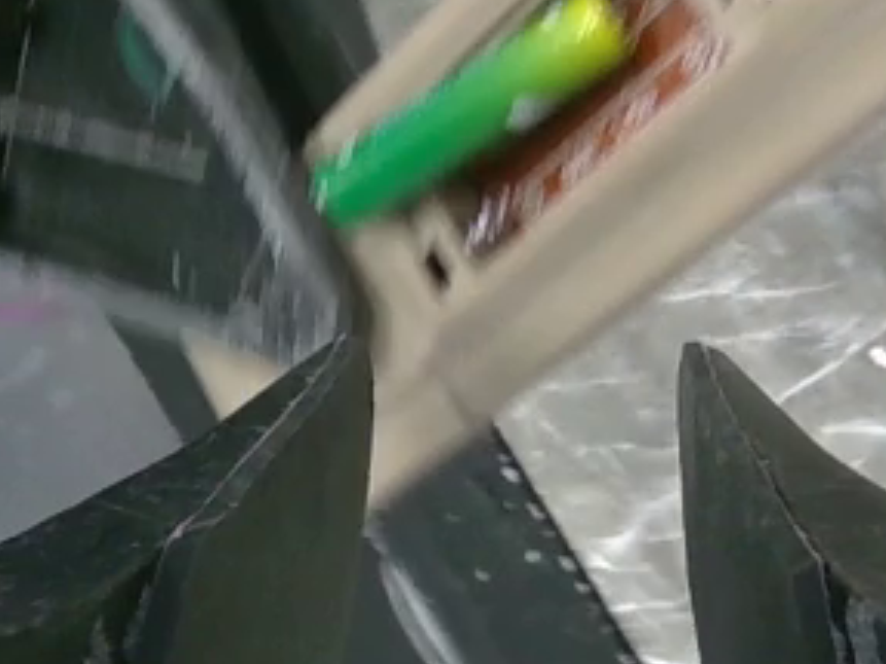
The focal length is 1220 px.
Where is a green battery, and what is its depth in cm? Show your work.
Pixel: (467, 103)
Edge pixels: (447, 77), (496, 149)
Span in pixels = √((496 − 447)² + (149 − 77)²) = 87 px
Physical span ≈ 1.1 cm
Distance = focal length × physical span ÷ span in pixels = 1220 × 1.1 ÷ 87 = 15.4 cm
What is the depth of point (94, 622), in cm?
6.9
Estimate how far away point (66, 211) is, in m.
0.19
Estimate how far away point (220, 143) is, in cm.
17.0
